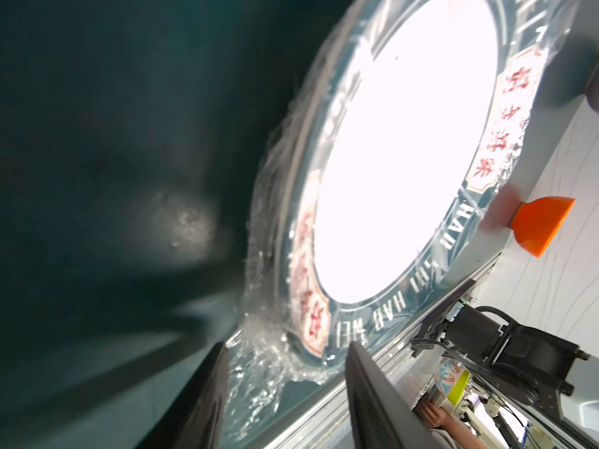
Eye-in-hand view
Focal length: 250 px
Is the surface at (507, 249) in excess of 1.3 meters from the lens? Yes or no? no
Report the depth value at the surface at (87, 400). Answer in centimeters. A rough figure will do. Depth: 7 centimeters.
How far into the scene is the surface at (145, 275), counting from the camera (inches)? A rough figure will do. Around 3 inches.
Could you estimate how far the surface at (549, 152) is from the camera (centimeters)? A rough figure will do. The surface at (549, 152) sits about 45 centimeters away.
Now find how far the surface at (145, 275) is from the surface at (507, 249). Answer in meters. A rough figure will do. About 0.74 meters, straight-line.
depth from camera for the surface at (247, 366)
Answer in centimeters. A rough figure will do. It's about 11 centimeters away.
